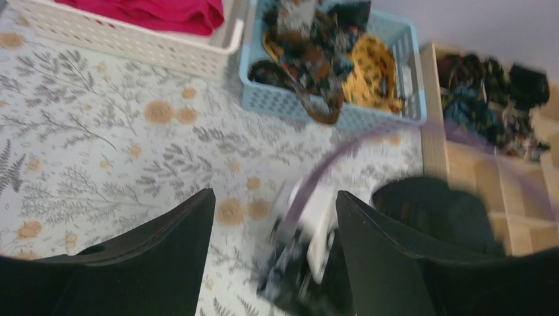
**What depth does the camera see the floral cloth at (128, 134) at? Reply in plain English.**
39.5 cm.

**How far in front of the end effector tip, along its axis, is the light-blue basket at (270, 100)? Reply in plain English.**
The light-blue basket: 25.6 cm.

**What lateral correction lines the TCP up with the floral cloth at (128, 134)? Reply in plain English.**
My estimate is 21.1 cm to the left.

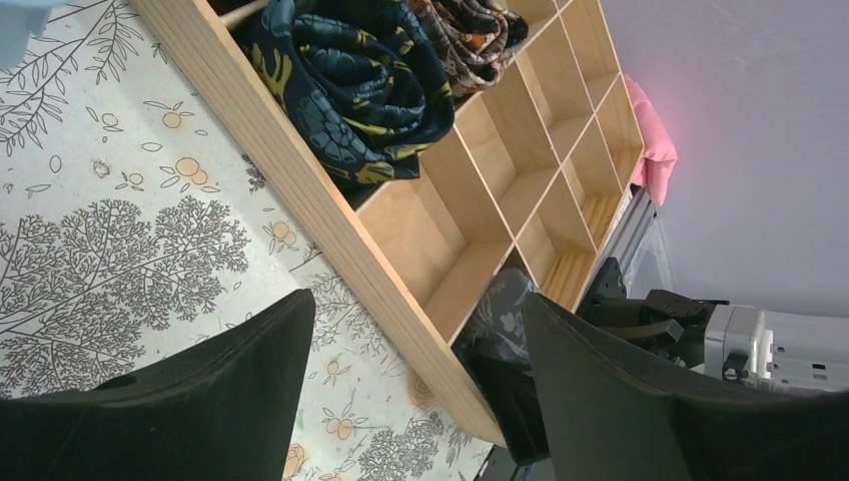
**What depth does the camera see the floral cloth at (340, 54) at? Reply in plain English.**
22.0 cm.

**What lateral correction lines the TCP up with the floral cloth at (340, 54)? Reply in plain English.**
My estimate is 4.2 cm to the left.

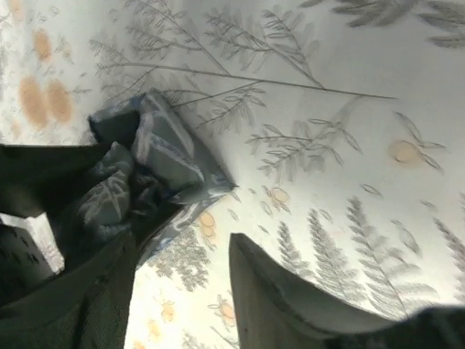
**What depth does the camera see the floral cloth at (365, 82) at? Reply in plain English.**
13.4 cm.

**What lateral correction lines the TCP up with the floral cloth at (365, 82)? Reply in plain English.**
My estimate is 6.2 cm to the right.

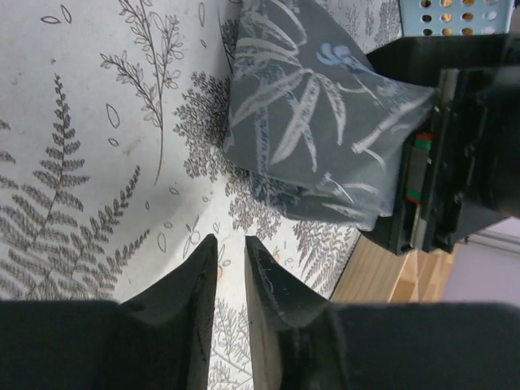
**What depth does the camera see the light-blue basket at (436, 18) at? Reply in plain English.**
30.0 cm.

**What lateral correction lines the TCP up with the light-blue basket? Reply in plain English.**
My estimate is 17.6 cm to the right.

